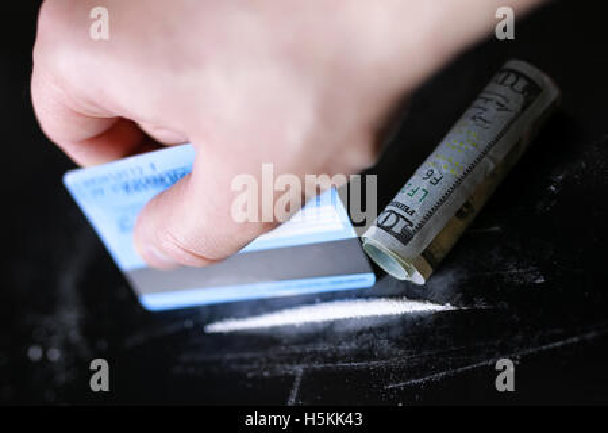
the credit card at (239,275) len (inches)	3.3
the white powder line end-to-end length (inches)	2.4
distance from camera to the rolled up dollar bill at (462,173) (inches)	8.7
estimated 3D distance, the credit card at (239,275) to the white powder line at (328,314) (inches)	1.1
